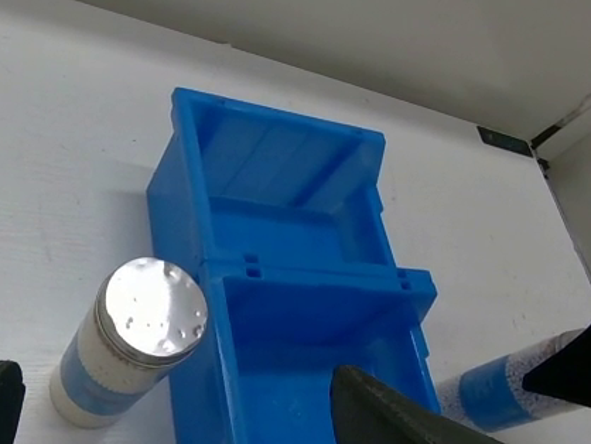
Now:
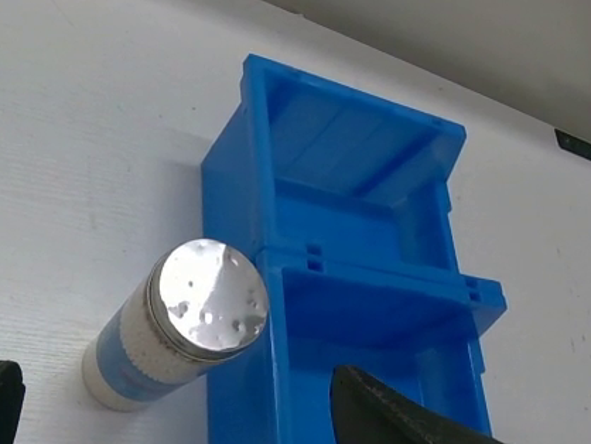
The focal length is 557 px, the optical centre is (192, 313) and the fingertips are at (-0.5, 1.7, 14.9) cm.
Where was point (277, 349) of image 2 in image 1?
[225, 351]
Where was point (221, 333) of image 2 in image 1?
[166, 340]
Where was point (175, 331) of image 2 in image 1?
[125, 343]
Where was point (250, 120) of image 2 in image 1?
[183, 147]
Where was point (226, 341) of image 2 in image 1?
[173, 347]
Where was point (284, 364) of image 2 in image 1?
[233, 363]
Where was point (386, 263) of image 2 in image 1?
[324, 264]
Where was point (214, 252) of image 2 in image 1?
[153, 268]
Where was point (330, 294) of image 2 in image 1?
[272, 297]
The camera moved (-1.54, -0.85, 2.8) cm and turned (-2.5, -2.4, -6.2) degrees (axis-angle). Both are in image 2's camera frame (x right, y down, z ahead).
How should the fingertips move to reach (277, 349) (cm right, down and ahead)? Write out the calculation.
Same point in image 1: (225, 351)
Lens distortion: small
Without the rotation = (225, 351) rotated by (2.5, 2.4, 6.2) degrees = (245, 331)
Disparity in x = 245 - 277 = -32 px
Pixels from centre = 245 - 192 = 53 px
Depth = (focal length × move right - pixels from centre × move ahead) / disparity = (557 × (-1.54) - 53 × 2.8) / (-32) = (-857.78 - 148.4) / (-32) = -1006.18 / (-32) = 31.4 cm
Right of the camera = (x - centre x) × depth / focal length = (277 - 192) × 31.4 / 557 = 4.8 cm
Down from the camera = (y - centre y) × depth / focal length = (349 - 313) × 31.4 / 557 = 2.0 cm
From the fingertips = (right, down, depth) - fingertips = (4.8, 2.0, 31.4) - (-0.5, 1.7, 14.9) = (5.3, 0.3, 16.5) cm
Between the fingers? no
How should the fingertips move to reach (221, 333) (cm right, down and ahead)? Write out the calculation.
Same point in image 1: (166, 340)
Lens distortion: small
Without the rotation = (166, 340) rotated by (2.5, 2.4, 6.2) degrees = (188, 314)
Disparity in x = 188 - 221 = -33 px
Pixels from centre = 188 - 192 = -4 px
Depth = (focal length × move right - pixels from centre × move ahead) / disparity = (557 × (-1.54) - (-4) × 2.8) / (-33) = (-857.78 - (-11.2)) / (-33) = -846.58 / (-33) = 25.7 cm
Right of the camera = (x - centre x) × depth / focal length = (221 - 192) × 25.7 / 557 = 1.3 cm
Down from the camera = (y - centre y) × depth / focal length = (333 - 313) × 25.7 / 557 = 0.9 cm
From the fingertips = (right, down, depth) - fingertips = (1.3, 0.9, 25.7) - (-0.5, 1.7, 14.9) = (1.8, -0.8, 10.8) cm
Between the fingers? no
